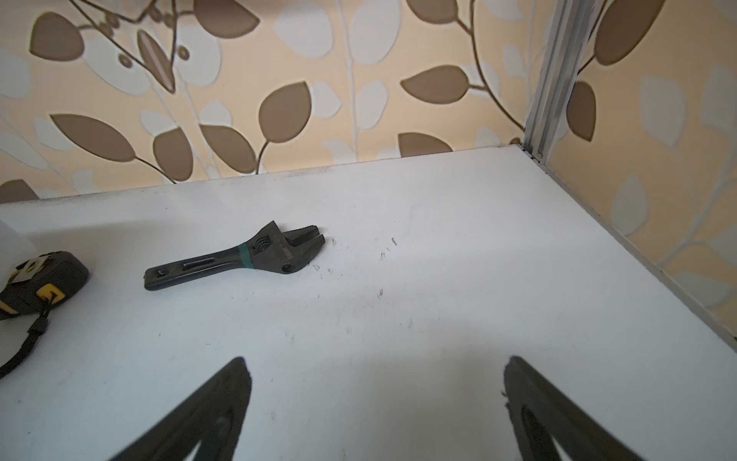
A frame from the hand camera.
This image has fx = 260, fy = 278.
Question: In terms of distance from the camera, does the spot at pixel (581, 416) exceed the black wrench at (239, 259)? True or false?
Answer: False.

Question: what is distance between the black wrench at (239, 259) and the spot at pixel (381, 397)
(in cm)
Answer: ~19.9 cm

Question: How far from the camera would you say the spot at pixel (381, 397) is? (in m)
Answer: Maybe 0.179 m.

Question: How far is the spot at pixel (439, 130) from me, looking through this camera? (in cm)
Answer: Around 45.4 cm.

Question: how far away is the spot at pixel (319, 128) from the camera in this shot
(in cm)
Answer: I'd say 44.5 cm.

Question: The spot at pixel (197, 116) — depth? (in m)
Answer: About 0.429 m from the camera.

